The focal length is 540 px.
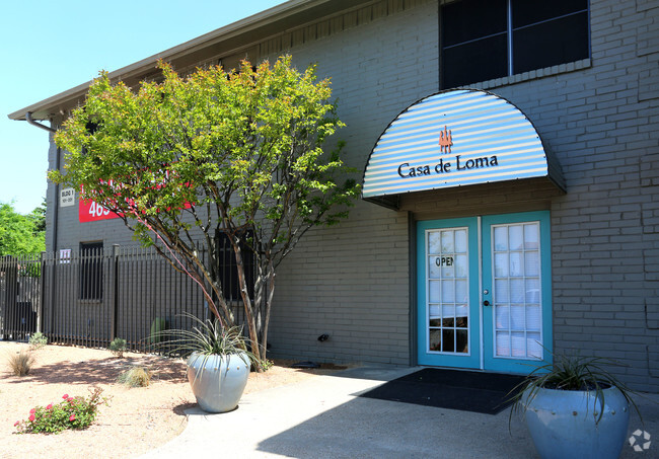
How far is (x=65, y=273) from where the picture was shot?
14609 mm

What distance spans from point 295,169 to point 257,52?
4.21 m

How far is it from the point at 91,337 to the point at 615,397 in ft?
38.8

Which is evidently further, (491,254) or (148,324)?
(148,324)

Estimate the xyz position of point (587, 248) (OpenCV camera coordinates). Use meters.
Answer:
(3.58, 0.27, 7.55)

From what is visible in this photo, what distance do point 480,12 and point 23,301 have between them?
13.1 meters

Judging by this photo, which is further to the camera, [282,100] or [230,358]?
[282,100]

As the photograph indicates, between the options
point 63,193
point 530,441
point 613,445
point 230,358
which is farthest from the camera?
point 63,193

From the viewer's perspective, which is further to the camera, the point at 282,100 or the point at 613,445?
the point at 282,100

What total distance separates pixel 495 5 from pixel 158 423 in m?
7.94

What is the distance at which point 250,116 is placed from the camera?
8.50m

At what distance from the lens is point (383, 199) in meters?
8.80

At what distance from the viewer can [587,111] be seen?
304 inches

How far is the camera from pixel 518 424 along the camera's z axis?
562 cm

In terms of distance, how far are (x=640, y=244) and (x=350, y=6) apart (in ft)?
21.4

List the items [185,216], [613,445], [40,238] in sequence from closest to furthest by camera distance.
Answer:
[613,445]
[185,216]
[40,238]

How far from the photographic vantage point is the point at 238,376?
6316mm

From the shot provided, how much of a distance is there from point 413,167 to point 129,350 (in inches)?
310

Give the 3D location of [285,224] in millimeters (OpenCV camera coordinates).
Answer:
(-883, -102, 10906)

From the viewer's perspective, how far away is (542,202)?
26.5 feet

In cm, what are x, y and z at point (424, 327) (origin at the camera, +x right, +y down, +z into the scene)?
(158, 164, 908)

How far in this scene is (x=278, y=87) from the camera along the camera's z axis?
8.75 meters

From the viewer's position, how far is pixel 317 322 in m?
10.2
